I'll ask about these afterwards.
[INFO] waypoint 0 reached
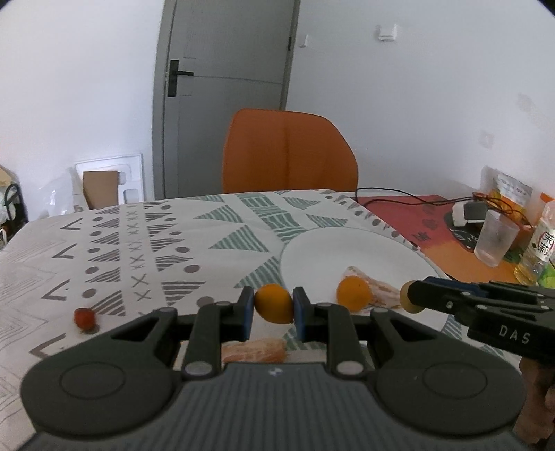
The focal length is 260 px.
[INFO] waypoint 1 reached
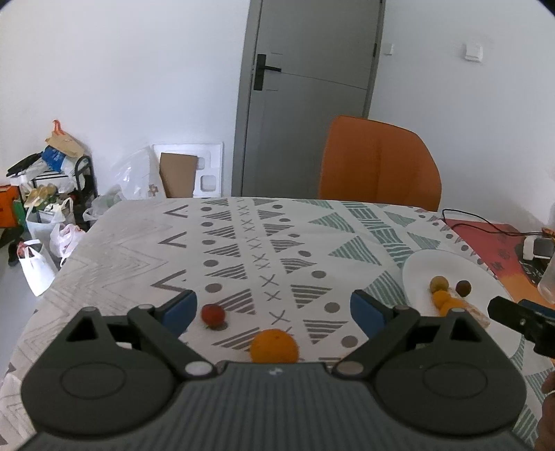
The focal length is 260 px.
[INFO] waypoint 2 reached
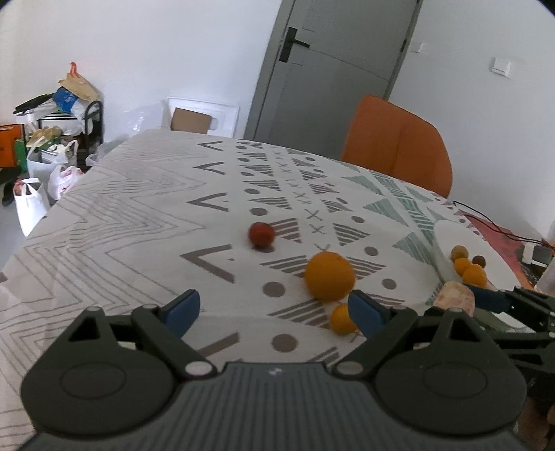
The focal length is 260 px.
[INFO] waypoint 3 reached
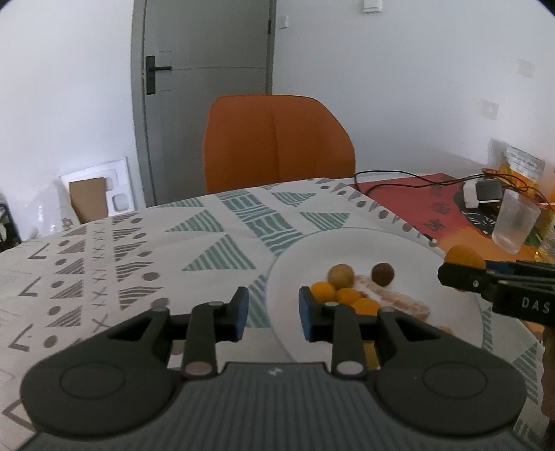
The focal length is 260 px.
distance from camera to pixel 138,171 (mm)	1355
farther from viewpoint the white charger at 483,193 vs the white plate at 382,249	white charger
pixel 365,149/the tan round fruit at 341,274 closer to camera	tan round fruit at 341,274
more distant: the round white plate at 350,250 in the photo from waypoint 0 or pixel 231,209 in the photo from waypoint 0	pixel 231,209 in the photo from waypoint 0
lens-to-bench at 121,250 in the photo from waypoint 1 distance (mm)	305
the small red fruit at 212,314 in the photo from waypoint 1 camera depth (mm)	228
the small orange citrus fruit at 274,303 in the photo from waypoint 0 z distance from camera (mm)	133
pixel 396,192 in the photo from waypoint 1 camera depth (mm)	781
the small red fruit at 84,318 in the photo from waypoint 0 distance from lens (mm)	181
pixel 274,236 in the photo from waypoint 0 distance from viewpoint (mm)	373
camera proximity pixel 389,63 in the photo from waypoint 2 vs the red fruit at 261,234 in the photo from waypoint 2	red fruit at 261,234 in the photo from waypoint 2
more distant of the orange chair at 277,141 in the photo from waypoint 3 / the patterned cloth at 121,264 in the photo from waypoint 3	orange chair
